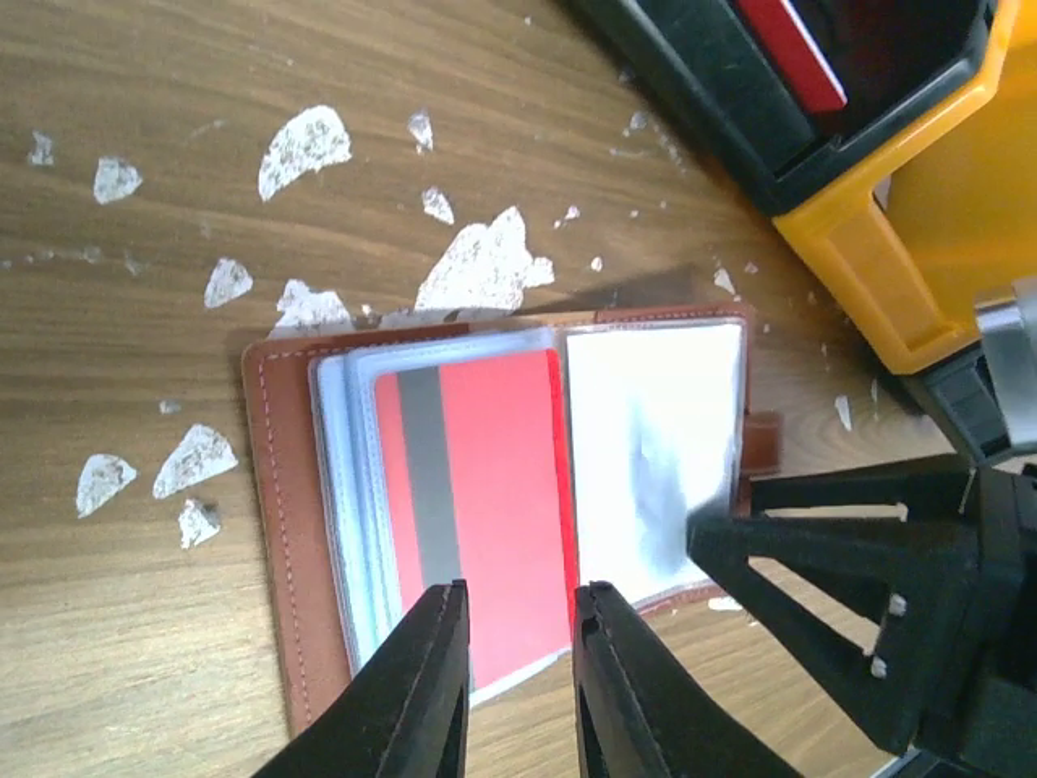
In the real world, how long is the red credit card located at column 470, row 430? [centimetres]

8.5 cm

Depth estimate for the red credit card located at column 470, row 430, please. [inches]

6.2 in

